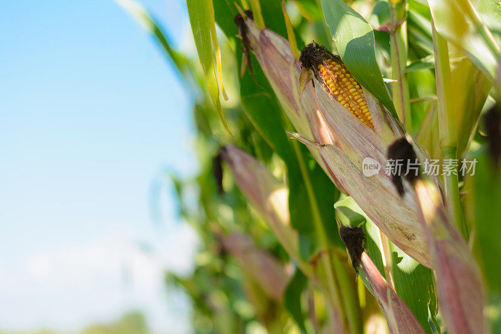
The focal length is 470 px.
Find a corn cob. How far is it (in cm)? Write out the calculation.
Pixel: (336, 80)
Opposite edges: (306, 46), (373, 129)
Size in the image = √((373 − 306)² + (129 − 46)²) = 107 px
Physical size ≈ 10.0 cm
Distance from the camera = focal length × physical size / size in the image = 470 × 10.0 / 107 = 43.9 cm
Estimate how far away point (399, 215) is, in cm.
38.1
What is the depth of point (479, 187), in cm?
25.3
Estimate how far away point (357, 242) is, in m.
0.44
